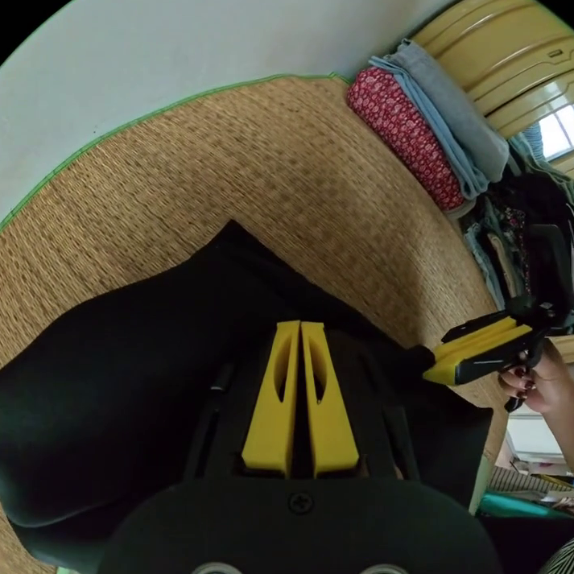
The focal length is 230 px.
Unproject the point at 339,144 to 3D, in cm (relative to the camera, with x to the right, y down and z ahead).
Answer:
(9.8, -29.1, 41.0)

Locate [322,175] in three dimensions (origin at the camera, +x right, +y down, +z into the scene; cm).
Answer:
(5.6, -19.0, 36.1)

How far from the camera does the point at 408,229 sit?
1.353 feet

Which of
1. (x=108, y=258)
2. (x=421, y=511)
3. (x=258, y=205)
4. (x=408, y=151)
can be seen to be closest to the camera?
(x=421, y=511)

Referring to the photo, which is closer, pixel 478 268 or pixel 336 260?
pixel 336 260

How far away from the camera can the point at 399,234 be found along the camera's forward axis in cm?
39.5

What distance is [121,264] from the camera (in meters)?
0.211

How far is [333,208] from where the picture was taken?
1.137 ft

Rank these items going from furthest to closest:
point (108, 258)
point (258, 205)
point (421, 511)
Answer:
1. point (258, 205)
2. point (108, 258)
3. point (421, 511)

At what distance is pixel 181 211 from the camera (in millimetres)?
255

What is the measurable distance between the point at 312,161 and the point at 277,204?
0.127 metres

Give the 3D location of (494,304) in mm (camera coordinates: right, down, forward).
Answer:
(652, 20, 531)

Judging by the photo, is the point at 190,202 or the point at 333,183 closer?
the point at 190,202

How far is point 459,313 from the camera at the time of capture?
16.40 inches

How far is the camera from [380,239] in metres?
0.368

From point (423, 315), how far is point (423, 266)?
0.334 ft

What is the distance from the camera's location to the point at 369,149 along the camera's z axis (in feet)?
1.472

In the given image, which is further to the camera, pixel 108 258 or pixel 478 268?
pixel 478 268

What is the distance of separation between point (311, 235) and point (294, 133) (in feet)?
0.718

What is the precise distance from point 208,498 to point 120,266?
0.246 m

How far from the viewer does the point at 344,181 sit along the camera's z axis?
0.379 metres

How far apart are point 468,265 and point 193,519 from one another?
2.342ft
